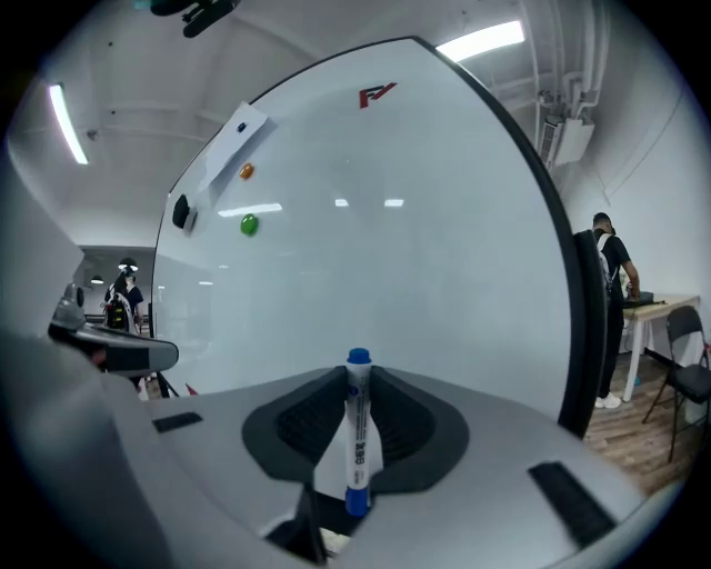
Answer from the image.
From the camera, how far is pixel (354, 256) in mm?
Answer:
148
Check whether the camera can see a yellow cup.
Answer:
no
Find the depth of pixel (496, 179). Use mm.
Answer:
111
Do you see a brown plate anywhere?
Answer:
no
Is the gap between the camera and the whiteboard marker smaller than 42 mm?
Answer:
no
